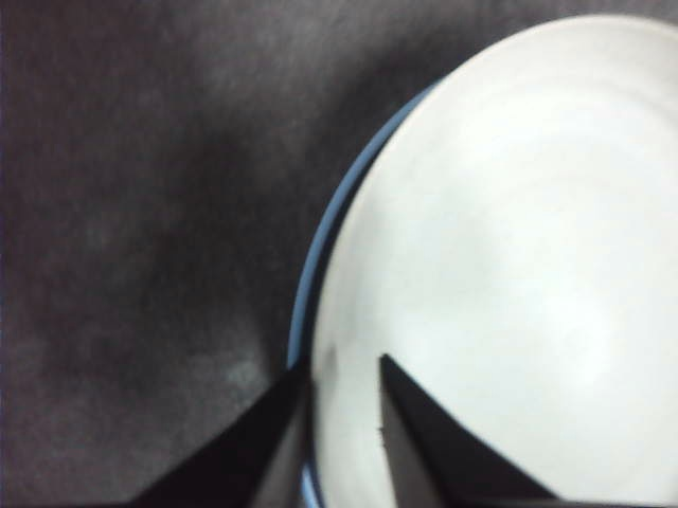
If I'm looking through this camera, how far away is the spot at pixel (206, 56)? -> 14.6 cm
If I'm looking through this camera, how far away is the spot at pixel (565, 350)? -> 15.0 cm
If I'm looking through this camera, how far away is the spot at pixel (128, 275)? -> 13.7 cm
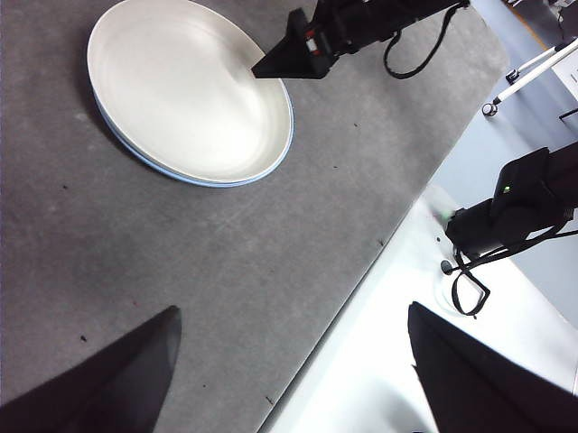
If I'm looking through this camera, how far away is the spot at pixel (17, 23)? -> 36.5 cm
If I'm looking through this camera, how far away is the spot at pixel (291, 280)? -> 40.6 cm
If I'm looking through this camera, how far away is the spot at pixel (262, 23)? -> 52.0 cm
